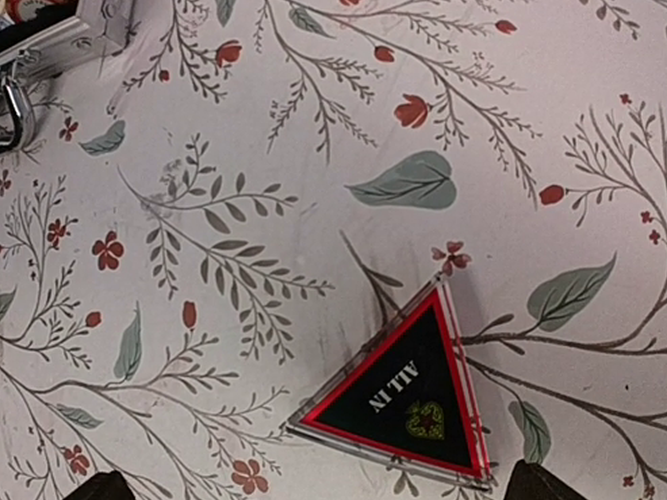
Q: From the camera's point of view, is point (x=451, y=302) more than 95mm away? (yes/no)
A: yes
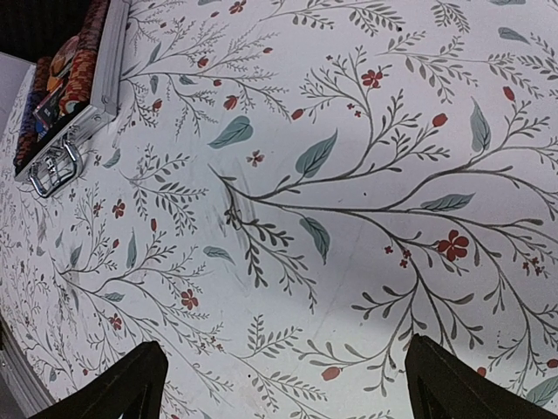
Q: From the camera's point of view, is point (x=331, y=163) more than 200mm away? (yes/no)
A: no
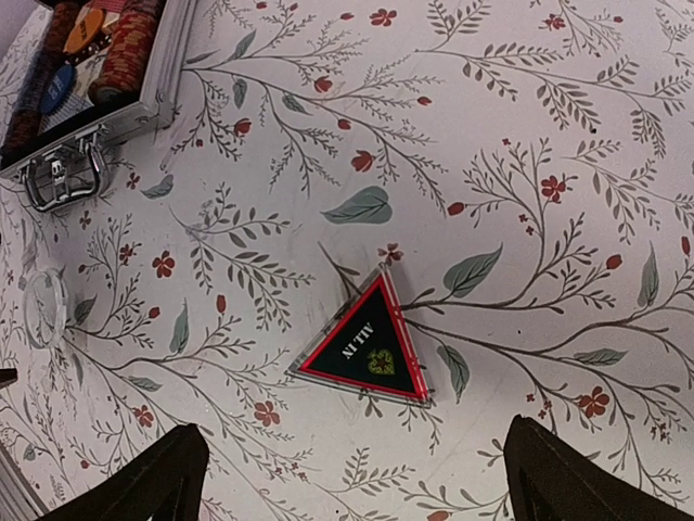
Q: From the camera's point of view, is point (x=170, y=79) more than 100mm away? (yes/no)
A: yes
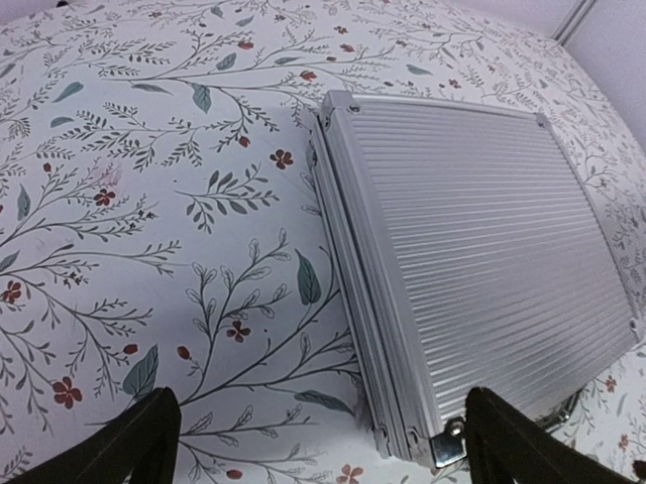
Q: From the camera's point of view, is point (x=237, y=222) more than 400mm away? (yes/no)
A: no
